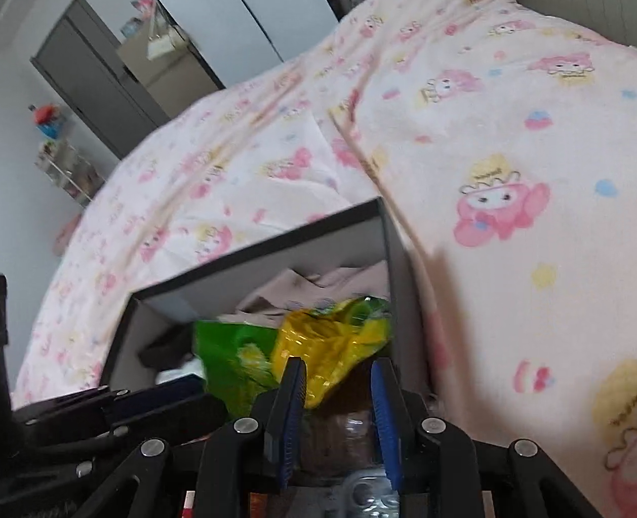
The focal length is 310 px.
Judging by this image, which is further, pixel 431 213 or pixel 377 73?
pixel 377 73

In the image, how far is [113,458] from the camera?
8.6 centimetres

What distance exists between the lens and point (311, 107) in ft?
1.814

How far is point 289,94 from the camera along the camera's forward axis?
0.685 metres

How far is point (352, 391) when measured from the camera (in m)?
0.173

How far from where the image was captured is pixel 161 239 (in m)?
0.542

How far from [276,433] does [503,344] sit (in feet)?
0.499

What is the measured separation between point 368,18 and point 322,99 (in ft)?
1.215

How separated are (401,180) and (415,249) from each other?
9.4 centimetres

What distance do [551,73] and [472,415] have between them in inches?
13.75

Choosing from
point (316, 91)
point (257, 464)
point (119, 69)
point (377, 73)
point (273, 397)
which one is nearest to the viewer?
point (257, 464)

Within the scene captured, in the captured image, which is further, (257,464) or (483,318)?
(483,318)

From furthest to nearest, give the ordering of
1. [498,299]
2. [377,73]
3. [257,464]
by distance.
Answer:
[377,73]
[498,299]
[257,464]

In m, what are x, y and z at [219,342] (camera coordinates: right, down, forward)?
(-0.068, 0.055, 0.198)

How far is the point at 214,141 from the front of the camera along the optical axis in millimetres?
698

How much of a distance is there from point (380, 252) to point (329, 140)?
25.4cm

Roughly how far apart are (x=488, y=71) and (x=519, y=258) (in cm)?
27.6

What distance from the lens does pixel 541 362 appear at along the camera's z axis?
0.137 metres

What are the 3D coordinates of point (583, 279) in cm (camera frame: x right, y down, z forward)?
(15.3, 0.8, 13.3)

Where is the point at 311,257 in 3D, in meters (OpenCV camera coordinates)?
(-0.005, -0.001, 0.242)

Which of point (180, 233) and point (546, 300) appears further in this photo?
point (180, 233)

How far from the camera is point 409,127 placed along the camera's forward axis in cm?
34.3

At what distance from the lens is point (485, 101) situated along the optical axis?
276 millimetres
